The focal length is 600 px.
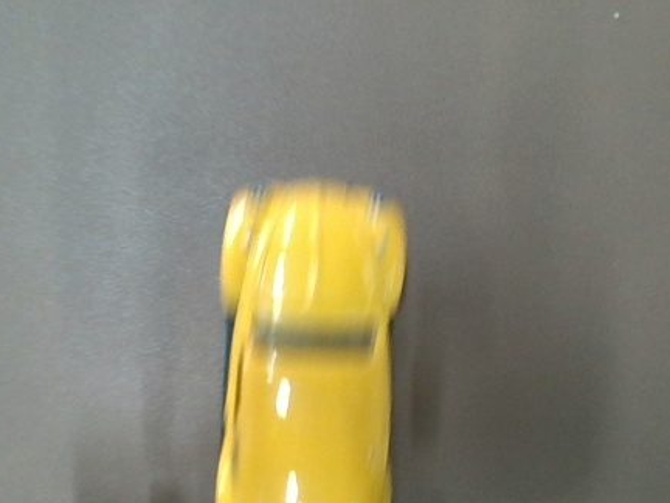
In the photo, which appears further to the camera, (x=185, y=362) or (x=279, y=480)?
(x=185, y=362)

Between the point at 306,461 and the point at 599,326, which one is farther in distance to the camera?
the point at 599,326

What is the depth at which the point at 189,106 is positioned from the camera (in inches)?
6.53

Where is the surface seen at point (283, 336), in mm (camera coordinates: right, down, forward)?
(-10, 17, 118)

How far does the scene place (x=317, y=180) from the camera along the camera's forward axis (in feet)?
0.55

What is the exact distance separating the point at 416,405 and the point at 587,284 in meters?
0.06

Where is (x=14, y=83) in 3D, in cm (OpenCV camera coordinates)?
(-8.7, -4.5, 16.3)

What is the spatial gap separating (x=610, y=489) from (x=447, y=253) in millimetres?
83

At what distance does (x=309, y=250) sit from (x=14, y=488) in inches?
4.42

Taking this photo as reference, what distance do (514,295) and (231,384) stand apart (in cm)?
8.6

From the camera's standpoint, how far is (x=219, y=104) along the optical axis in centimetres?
16.6

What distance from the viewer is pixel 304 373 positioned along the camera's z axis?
0.384 feet

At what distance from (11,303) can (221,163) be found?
69 mm

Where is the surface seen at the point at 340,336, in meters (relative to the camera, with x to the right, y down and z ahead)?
(0.001, 0.017, 0.119)

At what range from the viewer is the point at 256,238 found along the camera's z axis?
0.409 feet

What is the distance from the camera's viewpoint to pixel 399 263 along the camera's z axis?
0.13 m

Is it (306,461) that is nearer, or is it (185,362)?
(306,461)

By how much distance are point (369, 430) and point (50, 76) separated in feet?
0.41

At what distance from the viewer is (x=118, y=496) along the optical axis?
159 millimetres

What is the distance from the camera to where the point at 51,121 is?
6.41 inches

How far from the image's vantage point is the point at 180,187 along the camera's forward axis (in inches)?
6.48
